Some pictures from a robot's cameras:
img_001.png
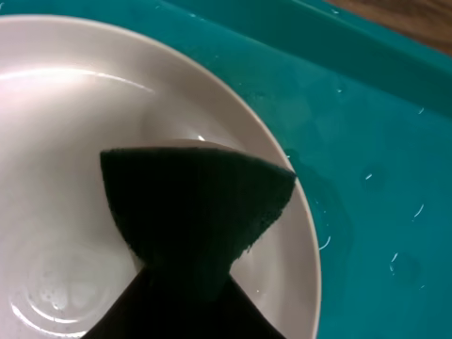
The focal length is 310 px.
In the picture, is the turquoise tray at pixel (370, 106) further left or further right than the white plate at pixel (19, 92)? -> Right.
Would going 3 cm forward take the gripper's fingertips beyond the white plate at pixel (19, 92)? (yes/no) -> No.
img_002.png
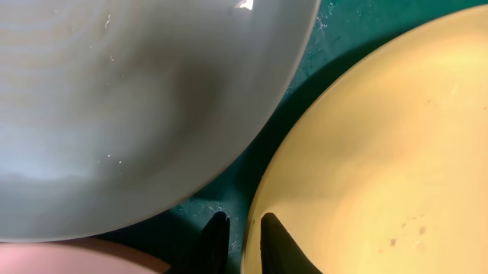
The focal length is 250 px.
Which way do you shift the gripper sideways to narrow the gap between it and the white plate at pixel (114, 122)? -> Left.
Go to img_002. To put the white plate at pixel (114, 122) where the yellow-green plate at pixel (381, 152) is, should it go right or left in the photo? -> Right.
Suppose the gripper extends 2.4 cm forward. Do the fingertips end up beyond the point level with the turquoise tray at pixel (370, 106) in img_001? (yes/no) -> No.
